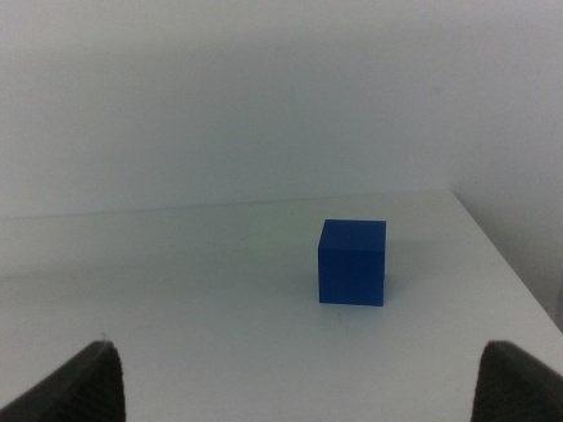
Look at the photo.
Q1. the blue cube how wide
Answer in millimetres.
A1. 49 millimeters

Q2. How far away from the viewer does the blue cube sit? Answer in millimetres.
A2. 448 millimeters

